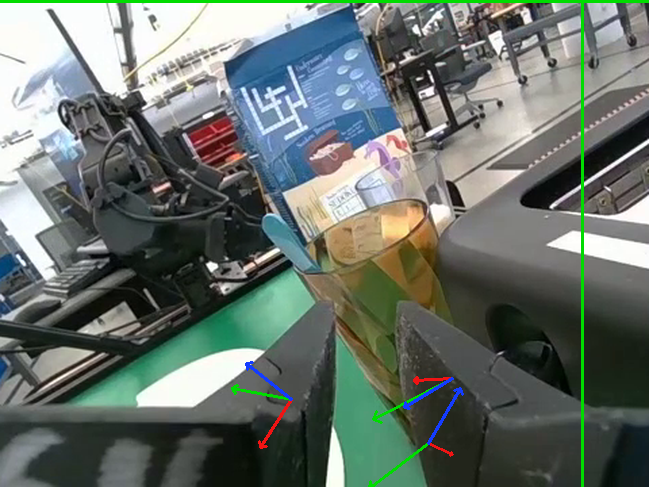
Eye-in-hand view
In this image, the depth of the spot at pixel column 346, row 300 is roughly twenty-five centimetres.
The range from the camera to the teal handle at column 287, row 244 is twenty-seven centimetres.
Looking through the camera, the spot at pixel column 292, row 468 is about six centimetres away.
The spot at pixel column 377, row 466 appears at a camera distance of thirty-two centimetres.
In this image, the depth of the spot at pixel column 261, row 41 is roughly fifty centimetres.
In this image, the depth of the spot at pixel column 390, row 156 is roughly fifty-three centimetres.
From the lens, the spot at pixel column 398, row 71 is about four hundred one centimetres away.
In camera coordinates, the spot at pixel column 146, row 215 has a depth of fifty-one centimetres.
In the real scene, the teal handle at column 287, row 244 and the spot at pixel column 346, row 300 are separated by five centimetres, point to point.
